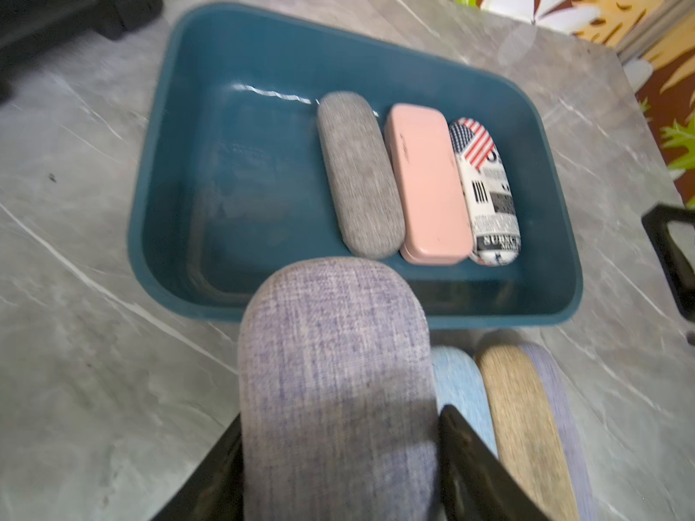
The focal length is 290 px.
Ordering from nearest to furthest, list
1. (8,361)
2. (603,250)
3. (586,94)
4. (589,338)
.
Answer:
(8,361) < (589,338) < (603,250) < (586,94)

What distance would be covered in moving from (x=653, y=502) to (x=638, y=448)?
0.148ft

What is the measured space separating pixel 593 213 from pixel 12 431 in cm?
61.2

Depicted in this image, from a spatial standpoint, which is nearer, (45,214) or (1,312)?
(1,312)

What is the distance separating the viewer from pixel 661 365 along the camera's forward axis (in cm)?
35.3

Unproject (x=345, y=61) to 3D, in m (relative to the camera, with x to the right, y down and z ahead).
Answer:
(-0.002, -0.182, 0.282)

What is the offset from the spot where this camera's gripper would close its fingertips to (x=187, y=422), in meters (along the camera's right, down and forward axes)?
(-0.115, 0.059, 0.115)

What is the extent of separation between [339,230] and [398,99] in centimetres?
15.7

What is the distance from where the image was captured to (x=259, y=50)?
0.878 ft

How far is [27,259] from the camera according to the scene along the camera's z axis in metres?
0.212

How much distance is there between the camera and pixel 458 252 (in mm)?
275

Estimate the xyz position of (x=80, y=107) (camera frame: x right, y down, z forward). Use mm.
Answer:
(-233, -126, 253)

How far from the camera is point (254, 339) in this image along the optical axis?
0.249 feet

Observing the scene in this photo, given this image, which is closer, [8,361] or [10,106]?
[8,361]

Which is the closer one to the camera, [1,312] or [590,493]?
[1,312]

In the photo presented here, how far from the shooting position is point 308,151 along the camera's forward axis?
29.5 cm

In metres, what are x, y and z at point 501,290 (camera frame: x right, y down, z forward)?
(0.163, 0.030, 0.310)

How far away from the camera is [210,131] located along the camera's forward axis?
0.268 meters

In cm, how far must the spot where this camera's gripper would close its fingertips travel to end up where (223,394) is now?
16.4

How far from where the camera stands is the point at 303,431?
0.071 metres

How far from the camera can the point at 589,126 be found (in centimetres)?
45.9

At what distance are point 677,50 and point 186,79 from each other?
81.3 cm

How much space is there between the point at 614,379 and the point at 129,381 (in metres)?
0.472

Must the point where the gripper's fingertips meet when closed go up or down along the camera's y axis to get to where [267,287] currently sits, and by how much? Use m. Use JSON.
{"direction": "up", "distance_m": 0.043}

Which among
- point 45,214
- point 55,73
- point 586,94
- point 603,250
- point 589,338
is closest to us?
point 45,214

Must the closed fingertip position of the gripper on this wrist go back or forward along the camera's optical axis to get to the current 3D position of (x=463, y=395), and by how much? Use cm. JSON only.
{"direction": "forward", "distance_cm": 9.7}

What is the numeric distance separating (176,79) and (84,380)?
0.209 meters
